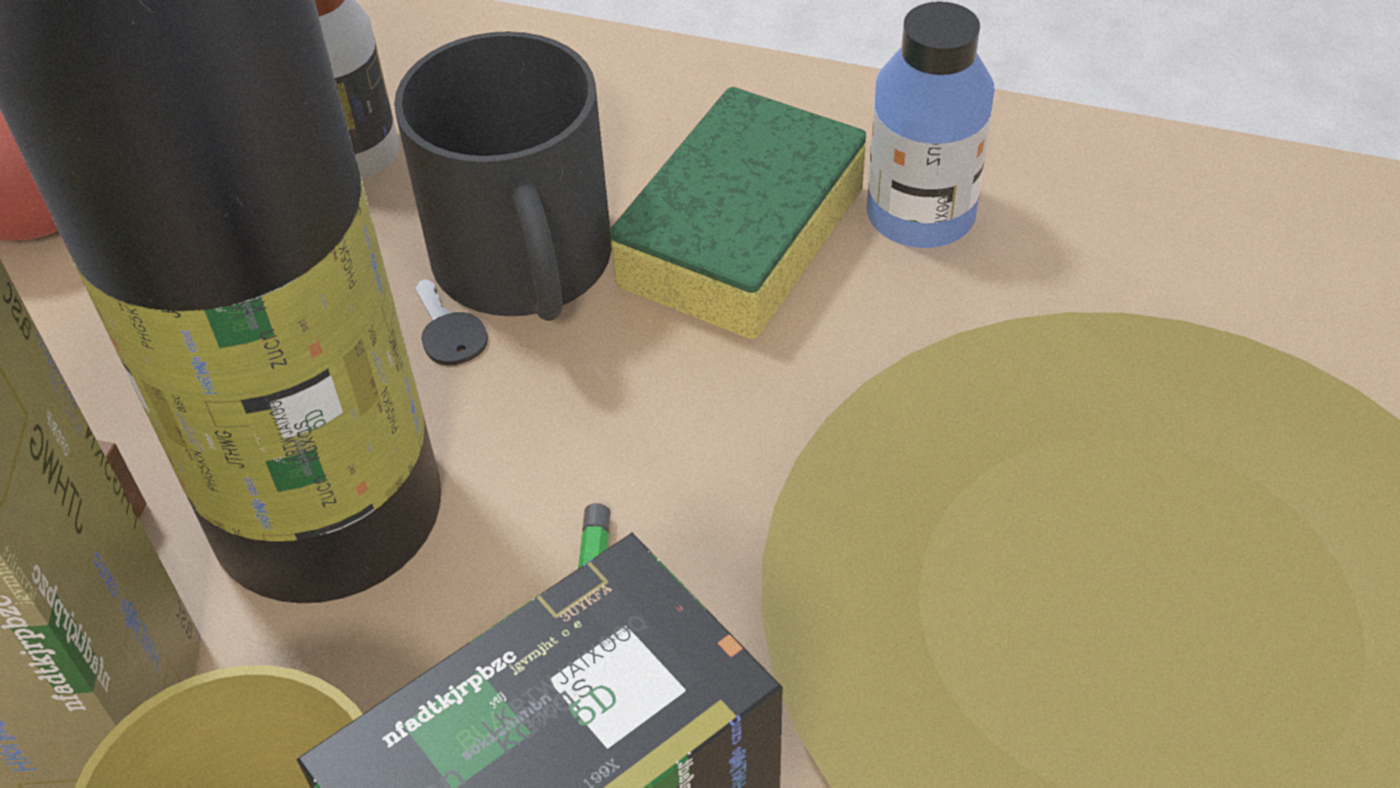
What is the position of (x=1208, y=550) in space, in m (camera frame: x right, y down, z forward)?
(0.183, 0.056, 0.557)

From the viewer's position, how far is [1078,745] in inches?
20.08

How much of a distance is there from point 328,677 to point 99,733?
0.089 m

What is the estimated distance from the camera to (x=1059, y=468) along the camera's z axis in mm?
583

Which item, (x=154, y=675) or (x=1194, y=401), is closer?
(x=154, y=675)

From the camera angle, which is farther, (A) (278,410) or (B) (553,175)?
(B) (553,175)

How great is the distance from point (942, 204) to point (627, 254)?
0.437 ft

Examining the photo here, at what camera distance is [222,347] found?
45.2 centimetres

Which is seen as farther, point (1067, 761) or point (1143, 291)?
point (1143, 291)

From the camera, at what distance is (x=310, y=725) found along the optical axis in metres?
0.454

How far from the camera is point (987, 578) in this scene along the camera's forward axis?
0.552 meters

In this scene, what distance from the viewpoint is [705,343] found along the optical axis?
0.634 m

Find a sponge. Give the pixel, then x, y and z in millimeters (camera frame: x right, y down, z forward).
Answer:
(739, 211), at (16, -75, 634)

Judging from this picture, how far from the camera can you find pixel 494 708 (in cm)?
35.0

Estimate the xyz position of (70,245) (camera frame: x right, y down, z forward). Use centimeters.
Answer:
(-17.8, -4.2, 43.8)

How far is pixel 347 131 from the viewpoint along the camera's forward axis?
45.7 centimetres

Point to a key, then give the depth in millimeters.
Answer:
[449,331], 638 millimeters

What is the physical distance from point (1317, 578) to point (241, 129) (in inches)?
15.43

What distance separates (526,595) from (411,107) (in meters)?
0.204
